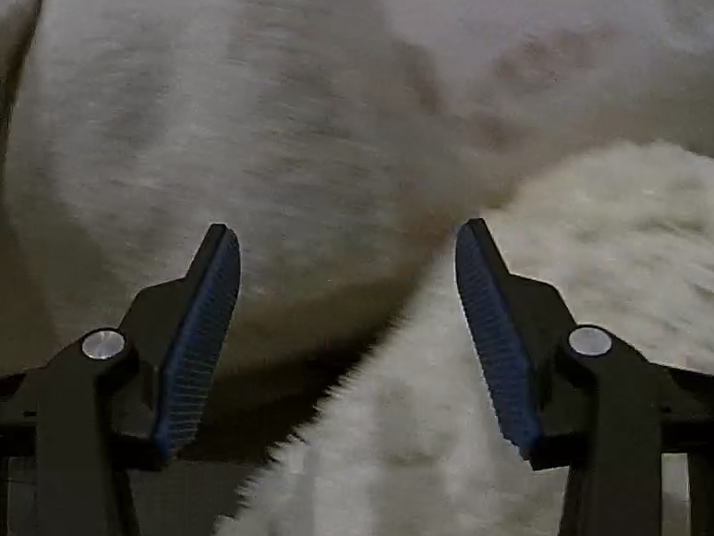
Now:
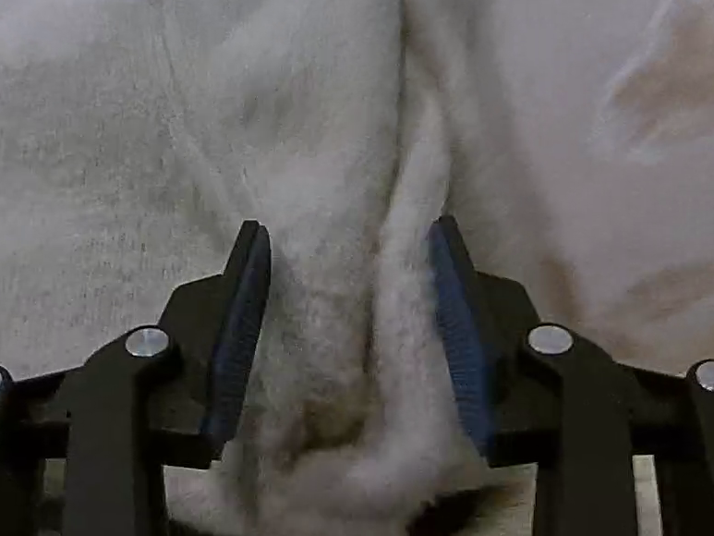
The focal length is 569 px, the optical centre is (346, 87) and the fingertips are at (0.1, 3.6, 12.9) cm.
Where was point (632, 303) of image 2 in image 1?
[497, 81]
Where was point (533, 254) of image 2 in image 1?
[387, 45]
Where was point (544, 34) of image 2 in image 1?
out of view
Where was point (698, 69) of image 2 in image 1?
out of view
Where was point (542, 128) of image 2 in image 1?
out of view
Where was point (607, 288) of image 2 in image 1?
[467, 68]
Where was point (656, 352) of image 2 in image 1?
[537, 136]
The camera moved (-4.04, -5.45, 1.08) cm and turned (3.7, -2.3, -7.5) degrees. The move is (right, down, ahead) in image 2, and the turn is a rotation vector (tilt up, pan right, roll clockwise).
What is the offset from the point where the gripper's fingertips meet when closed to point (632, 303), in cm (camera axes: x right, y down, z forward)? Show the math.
Same point in image 1: (497, 81)
Lens distortion: too large to triangulate
Estimated depth ≈ 15.9 cm
Right of the camera ≈ 9.3 cm
Down from the camera ≈ 7.1 cm
From the fingertips = (right, down, depth) - fingertips = (9.3, 7.1, 15.9) - (0.1, 3.6, 12.9) = (9.2, 3.5, 3.0) cm
Between the fingers? no
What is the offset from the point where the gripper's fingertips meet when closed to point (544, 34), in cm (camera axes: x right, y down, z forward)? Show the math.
Same point in image 1: out of view, so can't triangulate
Estimated depth ≈ 21.2 cm
Right of the camera ≈ 7.7 cm
Down from the camera ≈ -2.0 cm
From the fingertips = (right, down, depth) - fingertips = (7.7, -2.0, 21.2) - (0.1, 3.6, 12.9) = (7.6, -5.6, 8.3) cm
Between the fingers? no
